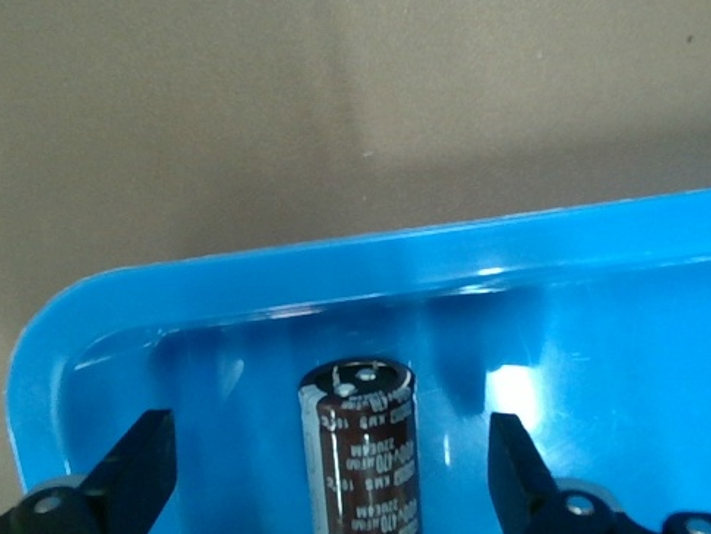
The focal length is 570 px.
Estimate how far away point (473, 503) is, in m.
0.170
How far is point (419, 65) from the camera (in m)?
0.151
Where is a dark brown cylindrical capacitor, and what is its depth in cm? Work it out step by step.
Location: (357, 402)
Edge pixels: (307, 469), (416, 462)
Size in the image = sqrt((416 - 307)^2 + (469 - 462)^2) = 109 px
Real size ≈ 2.7 cm
Distance from the camera = focal length * real size / size in the image = 570 * 2.7 / 109 = 14.1 cm
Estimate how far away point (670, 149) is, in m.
0.154
